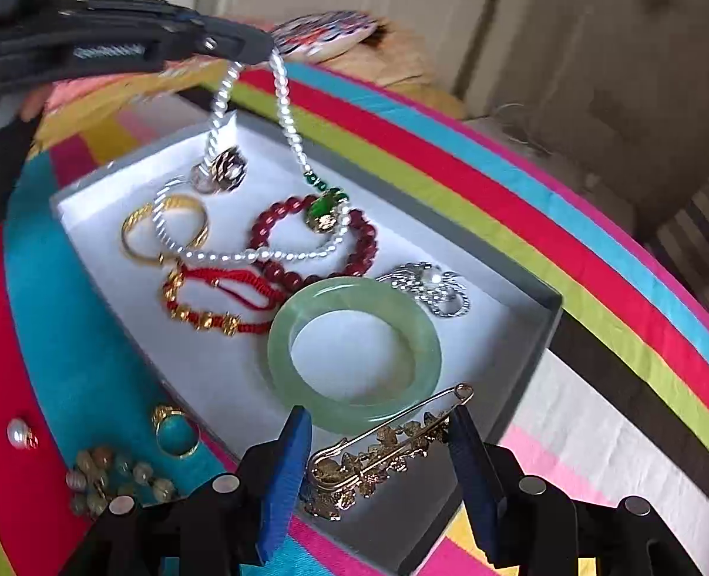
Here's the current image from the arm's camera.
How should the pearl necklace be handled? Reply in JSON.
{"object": "pearl necklace", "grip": "gentle", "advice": "Lift slowly and avoid snagging or pulling the strand."}
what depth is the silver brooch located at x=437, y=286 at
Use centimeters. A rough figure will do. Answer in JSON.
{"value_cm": 20}
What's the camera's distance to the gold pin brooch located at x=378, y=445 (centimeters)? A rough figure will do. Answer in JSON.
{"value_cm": 11}
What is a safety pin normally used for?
Fastening fabric or clothing
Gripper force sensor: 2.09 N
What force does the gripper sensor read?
The gripper force sensor reads 2.09 N.
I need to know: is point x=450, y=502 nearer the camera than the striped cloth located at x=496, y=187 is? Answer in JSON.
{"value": true}
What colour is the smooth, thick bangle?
Pale green
